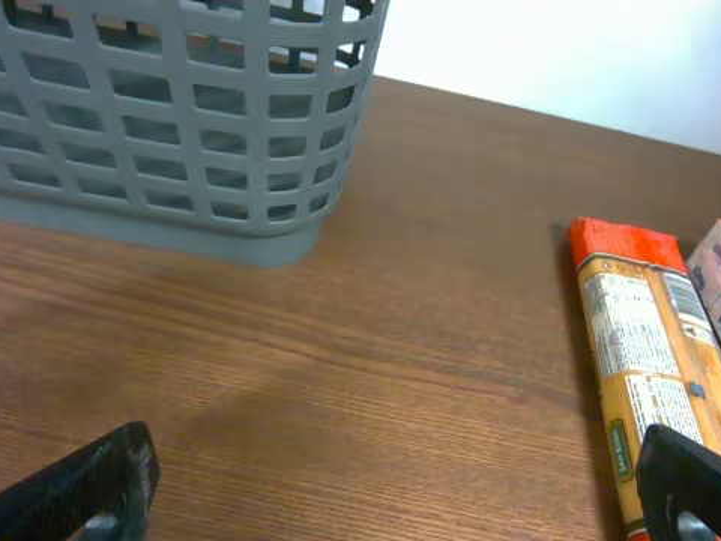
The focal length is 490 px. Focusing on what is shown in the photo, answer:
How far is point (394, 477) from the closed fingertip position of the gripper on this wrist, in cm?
15.7

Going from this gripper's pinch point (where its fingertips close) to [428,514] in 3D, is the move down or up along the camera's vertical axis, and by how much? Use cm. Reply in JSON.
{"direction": "down", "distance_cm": 8.0}

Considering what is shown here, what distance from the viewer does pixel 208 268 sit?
0.32m

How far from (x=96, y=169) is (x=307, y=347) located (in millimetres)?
146

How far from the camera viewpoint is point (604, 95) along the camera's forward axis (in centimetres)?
54.9

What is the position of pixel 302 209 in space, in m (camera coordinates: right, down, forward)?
(-0.033, -0.035, 0.285)

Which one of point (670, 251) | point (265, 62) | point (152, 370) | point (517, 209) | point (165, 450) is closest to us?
point (265, 62)

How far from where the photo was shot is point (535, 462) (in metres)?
0.25

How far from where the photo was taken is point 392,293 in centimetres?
32.4

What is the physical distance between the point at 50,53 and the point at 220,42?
0.227 ft

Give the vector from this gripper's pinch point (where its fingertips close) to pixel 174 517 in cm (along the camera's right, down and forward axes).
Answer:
(-8.6, 7.1, 11.9)

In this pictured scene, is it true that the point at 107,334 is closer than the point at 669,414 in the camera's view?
No

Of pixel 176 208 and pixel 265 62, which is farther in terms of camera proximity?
pixel 176 208

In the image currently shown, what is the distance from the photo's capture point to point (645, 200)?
46.0cm

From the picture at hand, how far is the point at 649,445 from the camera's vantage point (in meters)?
0.09

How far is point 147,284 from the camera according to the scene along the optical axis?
0.999 feet

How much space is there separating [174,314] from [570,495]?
0.776 feet

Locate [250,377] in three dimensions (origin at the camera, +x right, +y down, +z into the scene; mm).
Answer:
(-58, 58, 267)

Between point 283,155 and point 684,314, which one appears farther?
point 684,314

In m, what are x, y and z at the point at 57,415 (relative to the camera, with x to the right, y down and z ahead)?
(-0.142, 0.068, 0.240)

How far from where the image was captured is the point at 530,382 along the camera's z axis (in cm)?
28.6

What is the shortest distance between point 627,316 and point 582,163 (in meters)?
0.26

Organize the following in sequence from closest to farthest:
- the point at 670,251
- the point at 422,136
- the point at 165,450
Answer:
the point at 165,450
the point at 670,251
the point at 422,136

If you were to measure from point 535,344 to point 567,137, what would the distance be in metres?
0.33

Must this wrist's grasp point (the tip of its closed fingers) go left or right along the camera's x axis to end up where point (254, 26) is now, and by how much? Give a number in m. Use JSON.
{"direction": "left", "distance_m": 0.049}

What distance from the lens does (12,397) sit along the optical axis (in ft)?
0.80

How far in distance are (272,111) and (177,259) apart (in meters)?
0.13
